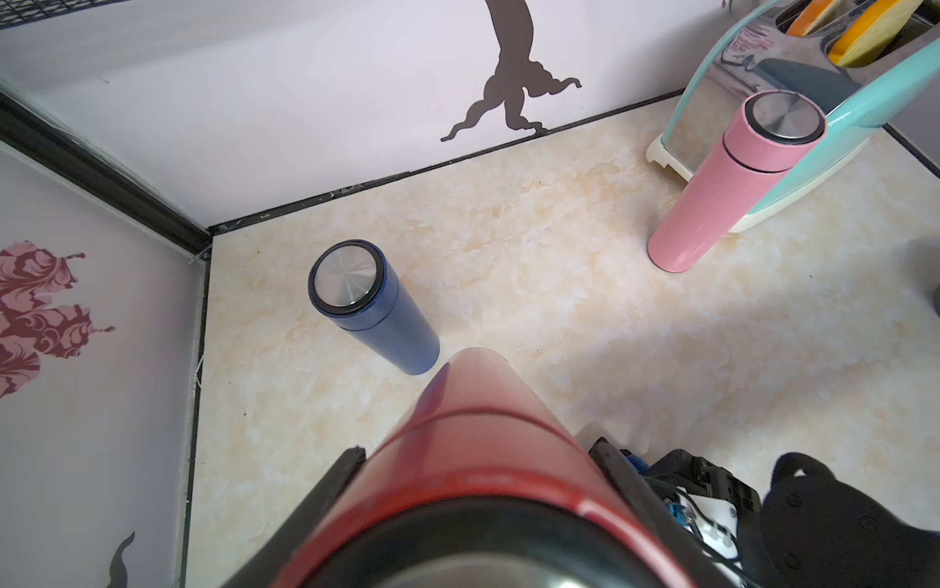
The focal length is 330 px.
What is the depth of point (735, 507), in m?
0.249
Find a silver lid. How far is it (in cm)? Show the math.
Location: (344, 278)
Edges: (321, 299), (369, 252)
Size in the image = sqrt((369 - 321)^2 + (299 - 252)^2) = 67 px
Real size ≈ 4.9 cm
Depth = focal length * real size / size in the image = 330 * 4.9 / 67 = 24.1 cm
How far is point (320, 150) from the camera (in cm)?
51.8
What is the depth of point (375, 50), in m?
0.426
